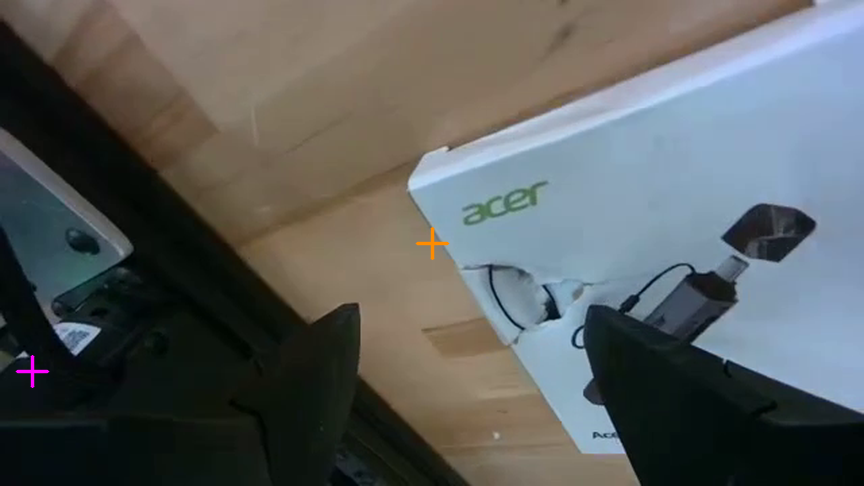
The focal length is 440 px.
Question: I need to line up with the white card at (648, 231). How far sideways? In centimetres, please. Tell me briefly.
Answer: About 3.7 centimetres right, I think.

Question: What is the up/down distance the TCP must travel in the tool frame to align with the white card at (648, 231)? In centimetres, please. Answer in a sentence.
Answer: It's 2.6 centimetres up.

